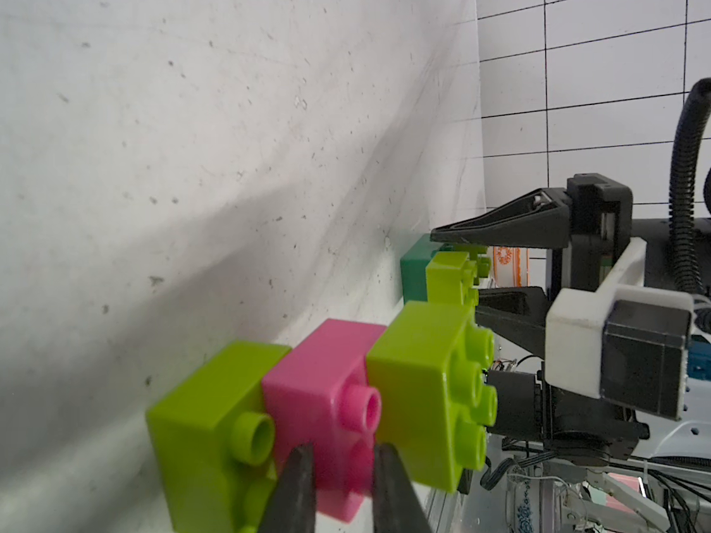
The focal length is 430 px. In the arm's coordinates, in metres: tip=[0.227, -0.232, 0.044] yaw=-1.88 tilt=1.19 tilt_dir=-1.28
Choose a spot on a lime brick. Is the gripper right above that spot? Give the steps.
Lime brick: pixel (213, 432)
Spot straight below the gripper: (323, 461)
Gap right in the picture ≈ -0.020 m
Gap up in the picture ≈ 0.010 m
Picture right, in the arm's axes = (cos(yaw), sin(yaw)) = (cos(-1.88), sin(-1.88)) = (-0.304, -0.953)
Picture up, in the arm's axes = (-sin(yaw), cos(yaw)) = (0.953, -0.304)
Move = gap right · picture right + gap up · picture up = -0.020 · (-0.304, -0.953) + 0.010 · (0.953, -0.304) = (0.016, 0.016) m
Goal = tip + move = (0.227, -0.232) + (0.016, 0.016) = (0.243, -0.216) m
Length of the move = √(0.016² + 0.016²) = 0.023 m
Lined up (within 0.02 m)? 0.023 ≥ 0.02, so no
